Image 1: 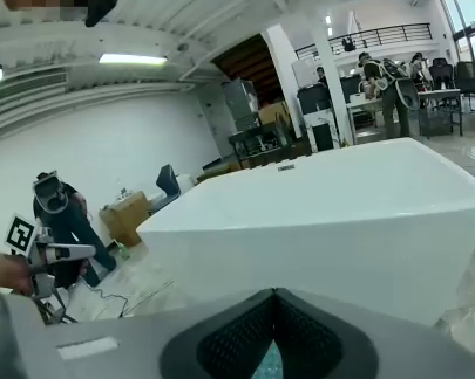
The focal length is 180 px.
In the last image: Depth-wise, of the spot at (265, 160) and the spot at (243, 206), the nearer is the spot at (243, 206).
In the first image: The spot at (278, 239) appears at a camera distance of 46 cm.
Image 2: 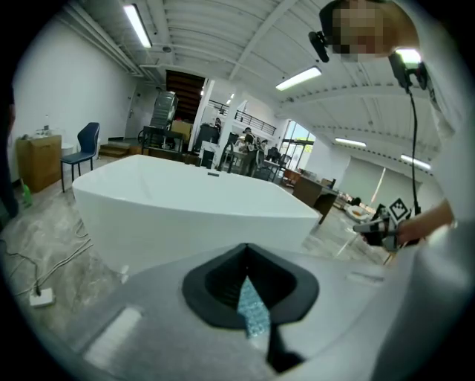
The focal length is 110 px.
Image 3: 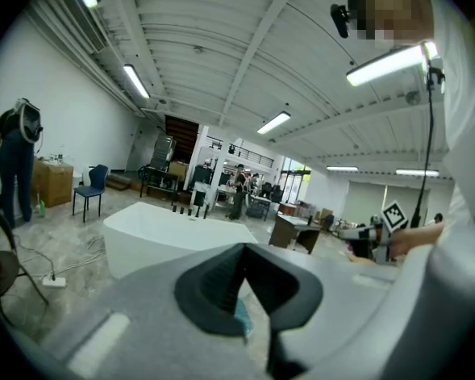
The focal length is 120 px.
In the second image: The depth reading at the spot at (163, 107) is 229 cm.
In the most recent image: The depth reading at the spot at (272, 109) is 226 cm.
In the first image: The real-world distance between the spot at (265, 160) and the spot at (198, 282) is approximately 297 cm.
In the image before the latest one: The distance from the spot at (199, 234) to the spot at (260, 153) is 268 cm.
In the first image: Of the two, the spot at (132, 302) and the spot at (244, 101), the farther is the spot at (244, 101).
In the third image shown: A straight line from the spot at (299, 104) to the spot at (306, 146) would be 202 cm long.
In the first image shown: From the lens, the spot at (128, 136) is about 332 cm away.
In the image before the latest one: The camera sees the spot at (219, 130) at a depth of 350 cm.
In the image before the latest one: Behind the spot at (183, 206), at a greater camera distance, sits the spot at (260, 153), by 240 cm.
